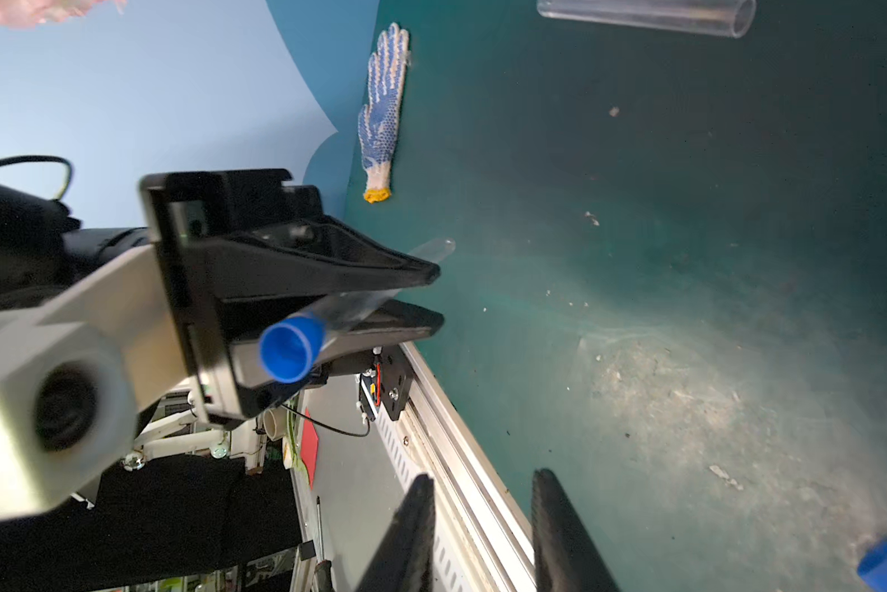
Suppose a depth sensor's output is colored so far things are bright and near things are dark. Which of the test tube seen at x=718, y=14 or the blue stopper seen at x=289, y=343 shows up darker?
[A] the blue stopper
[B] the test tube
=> A
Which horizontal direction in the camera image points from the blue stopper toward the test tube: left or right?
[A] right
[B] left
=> A
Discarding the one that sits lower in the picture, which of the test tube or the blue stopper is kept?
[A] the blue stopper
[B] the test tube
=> B
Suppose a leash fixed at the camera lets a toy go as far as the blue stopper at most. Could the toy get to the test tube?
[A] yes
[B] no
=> B
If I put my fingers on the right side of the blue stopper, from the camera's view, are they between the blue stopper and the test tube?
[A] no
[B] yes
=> B
